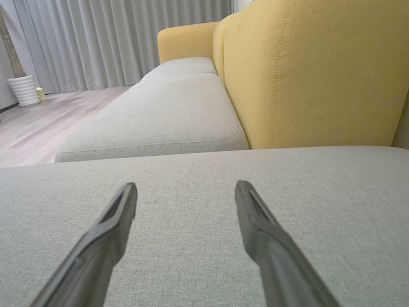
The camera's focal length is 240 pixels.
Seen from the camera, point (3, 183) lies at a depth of forty-one centimetres.
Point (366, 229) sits twenty-six centimetres from the camera.
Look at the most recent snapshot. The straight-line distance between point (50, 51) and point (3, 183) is four hundred three centimetres.
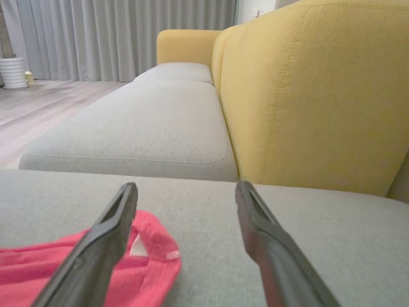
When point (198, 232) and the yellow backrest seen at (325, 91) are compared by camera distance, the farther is the yellow backrest seen at (325, 91).
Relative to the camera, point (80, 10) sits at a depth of three hundred twenty-nine centimetres.
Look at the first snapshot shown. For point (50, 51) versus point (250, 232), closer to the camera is point (250, 232).
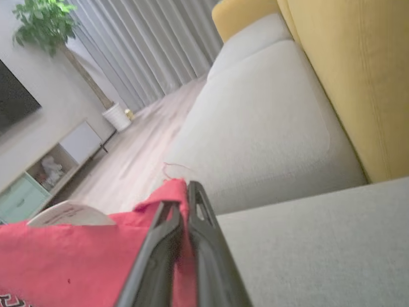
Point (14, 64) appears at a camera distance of two hundred sixty-six centimetres.
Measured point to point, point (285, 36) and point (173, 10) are two hundred forty-six centimetres apart.
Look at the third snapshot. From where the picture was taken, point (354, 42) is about thirty-six centimetres away.
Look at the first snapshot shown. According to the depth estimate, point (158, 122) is seventy-one centimetres from the camera.
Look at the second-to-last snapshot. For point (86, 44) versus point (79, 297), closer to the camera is point (79, 297).
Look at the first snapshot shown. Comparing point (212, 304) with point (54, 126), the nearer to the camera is point (212, 304).
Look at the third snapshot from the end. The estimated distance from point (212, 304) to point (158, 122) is fifty-seven centimetres.
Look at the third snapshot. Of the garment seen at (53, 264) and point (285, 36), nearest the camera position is the garment seen at (53, 264).
